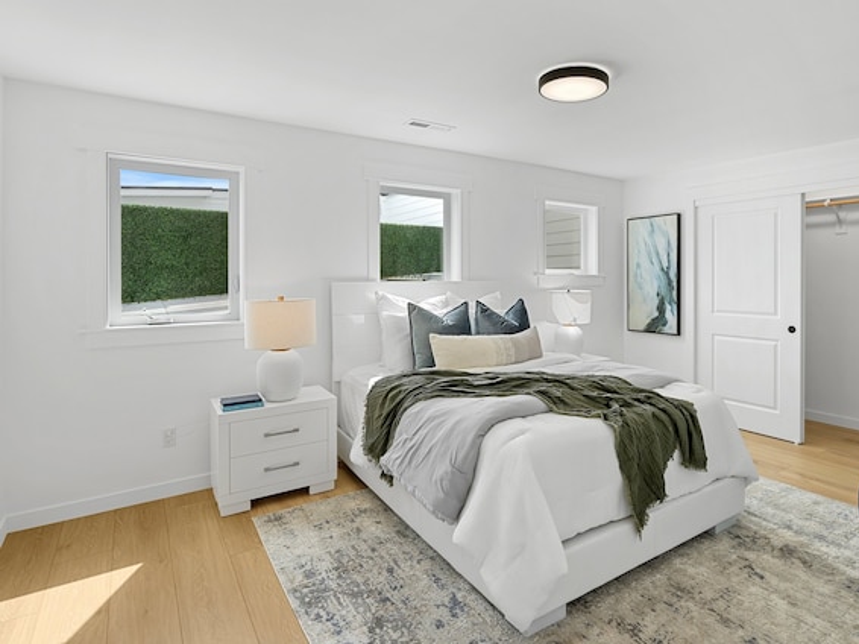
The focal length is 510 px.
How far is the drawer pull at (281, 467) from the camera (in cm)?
303.5
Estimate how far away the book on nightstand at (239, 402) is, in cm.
309.9
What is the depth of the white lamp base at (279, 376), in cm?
311.9
